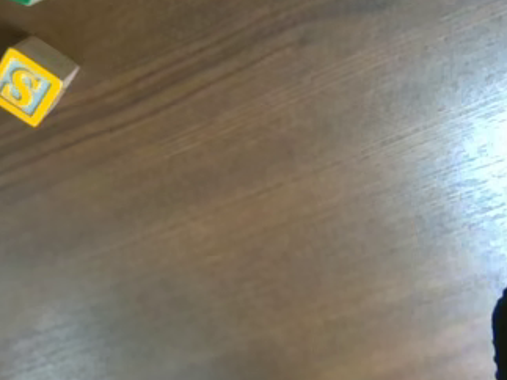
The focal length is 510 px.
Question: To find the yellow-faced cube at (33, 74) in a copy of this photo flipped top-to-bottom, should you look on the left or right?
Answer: left

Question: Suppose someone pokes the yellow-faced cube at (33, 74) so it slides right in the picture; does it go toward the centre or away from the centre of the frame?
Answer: toward the centre

